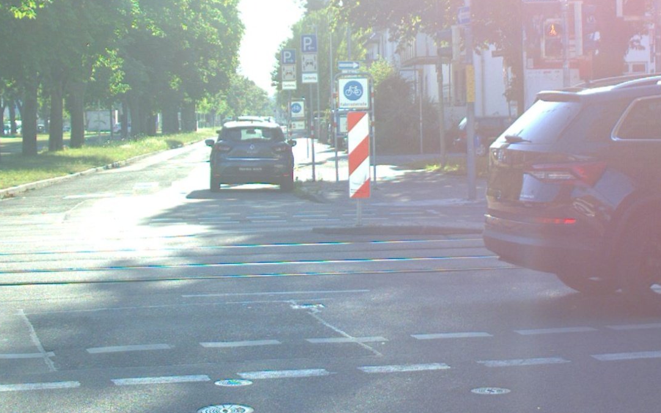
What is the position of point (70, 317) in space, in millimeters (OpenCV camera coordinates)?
(-1858, 794, 15012)

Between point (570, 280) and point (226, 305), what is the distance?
9.29 ft

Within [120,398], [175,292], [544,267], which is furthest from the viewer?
[175,292]

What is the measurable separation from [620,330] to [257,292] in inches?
145

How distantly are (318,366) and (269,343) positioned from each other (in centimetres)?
119

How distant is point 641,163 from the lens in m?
14.2

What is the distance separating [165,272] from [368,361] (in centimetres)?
653

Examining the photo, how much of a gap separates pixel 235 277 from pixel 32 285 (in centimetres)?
172

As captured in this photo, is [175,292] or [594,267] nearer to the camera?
[594,267]

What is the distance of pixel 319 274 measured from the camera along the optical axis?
1825 cm

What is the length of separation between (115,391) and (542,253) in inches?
149

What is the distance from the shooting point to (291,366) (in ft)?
40.8

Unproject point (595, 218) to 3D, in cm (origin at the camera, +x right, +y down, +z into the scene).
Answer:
(182, 8, 1440)

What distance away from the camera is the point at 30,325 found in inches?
580

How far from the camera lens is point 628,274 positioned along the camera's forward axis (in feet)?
46.3

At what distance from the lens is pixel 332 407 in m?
10.8

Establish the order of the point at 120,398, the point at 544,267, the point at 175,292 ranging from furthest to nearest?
the point at 175,292
the point at 544,267
the point at 120,398

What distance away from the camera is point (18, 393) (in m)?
11.5

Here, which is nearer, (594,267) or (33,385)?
(33,385)

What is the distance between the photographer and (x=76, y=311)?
1553cm

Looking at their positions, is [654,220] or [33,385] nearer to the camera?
[33,385]

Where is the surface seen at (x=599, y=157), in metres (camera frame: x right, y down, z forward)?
(1.83, -0.33, 14.19)

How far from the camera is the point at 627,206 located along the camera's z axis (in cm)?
1418
